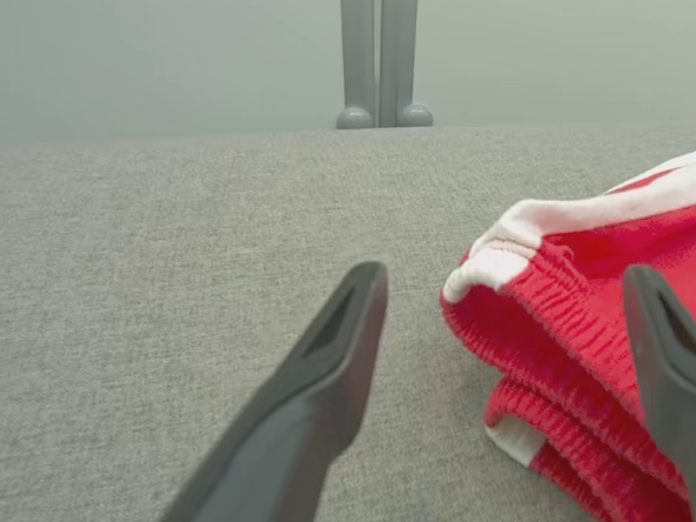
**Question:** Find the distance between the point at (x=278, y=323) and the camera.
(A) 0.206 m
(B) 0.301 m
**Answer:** (A)

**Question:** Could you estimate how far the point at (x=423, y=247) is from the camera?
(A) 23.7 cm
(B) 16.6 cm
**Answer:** (A)

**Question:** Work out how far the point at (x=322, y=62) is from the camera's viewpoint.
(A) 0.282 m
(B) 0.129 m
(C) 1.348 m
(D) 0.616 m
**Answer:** (D)

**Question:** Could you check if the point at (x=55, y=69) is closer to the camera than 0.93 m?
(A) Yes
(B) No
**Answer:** (A)

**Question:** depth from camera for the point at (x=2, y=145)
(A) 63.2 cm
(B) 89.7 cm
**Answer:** (A)

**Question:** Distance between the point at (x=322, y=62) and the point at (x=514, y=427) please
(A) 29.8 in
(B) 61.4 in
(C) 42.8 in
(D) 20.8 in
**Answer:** (D)

